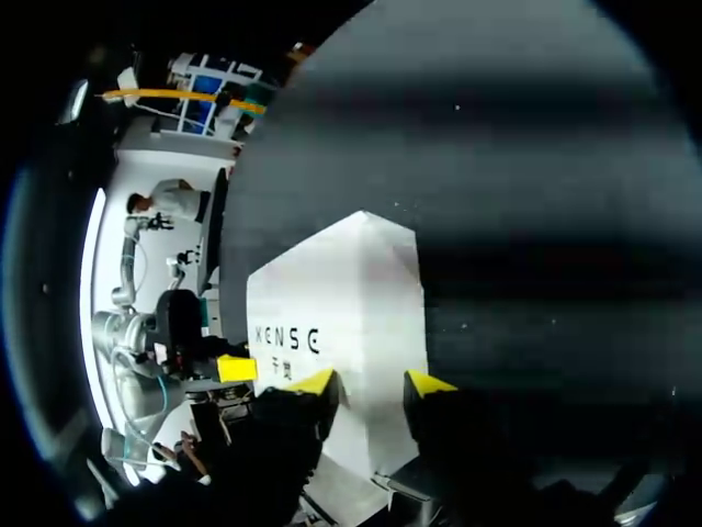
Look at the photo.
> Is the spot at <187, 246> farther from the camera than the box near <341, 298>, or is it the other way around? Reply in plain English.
Given the spot at <187, 246> and the box near <341, 298>, the farther one from the lens is the spot at <187, 246>.
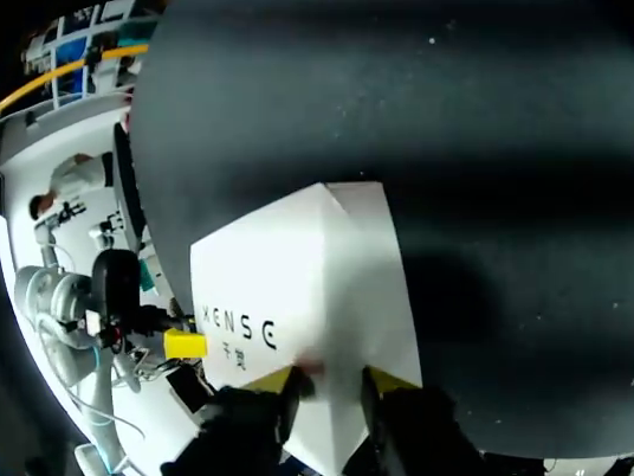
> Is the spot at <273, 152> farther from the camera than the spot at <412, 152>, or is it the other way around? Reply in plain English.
Given the spot at <273, 152> and the spot at <412, 152>, the farther one from the lens is the spot at <273, 152>.
